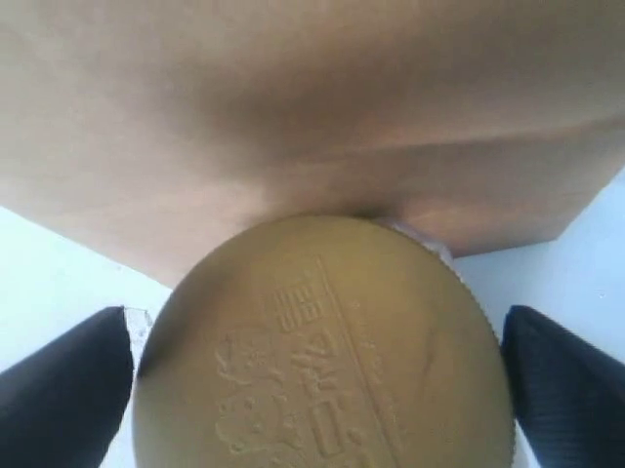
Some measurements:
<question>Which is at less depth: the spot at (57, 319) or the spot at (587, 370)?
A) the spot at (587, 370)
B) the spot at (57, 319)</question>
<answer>A</answer>
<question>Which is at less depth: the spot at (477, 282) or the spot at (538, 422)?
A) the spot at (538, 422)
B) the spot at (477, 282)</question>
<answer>A</answer>
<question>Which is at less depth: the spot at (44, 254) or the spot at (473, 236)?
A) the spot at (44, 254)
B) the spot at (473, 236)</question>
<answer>B</answer>
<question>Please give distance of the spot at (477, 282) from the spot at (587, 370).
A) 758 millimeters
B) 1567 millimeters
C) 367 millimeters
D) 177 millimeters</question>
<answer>D</answer>
